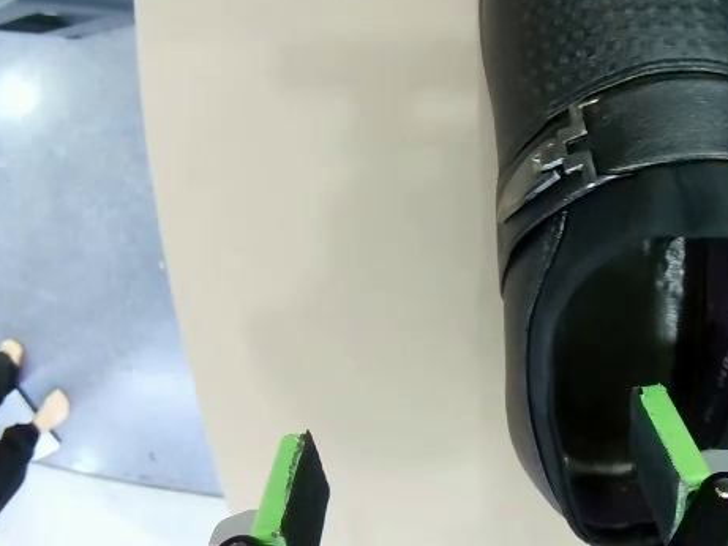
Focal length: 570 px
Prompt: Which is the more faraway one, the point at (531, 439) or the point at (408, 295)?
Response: the point at (408, 295)

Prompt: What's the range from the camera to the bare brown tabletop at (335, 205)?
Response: 0.217 meters

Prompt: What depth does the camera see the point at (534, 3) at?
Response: 0.143 meters

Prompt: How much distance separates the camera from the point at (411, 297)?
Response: 0.226 meters

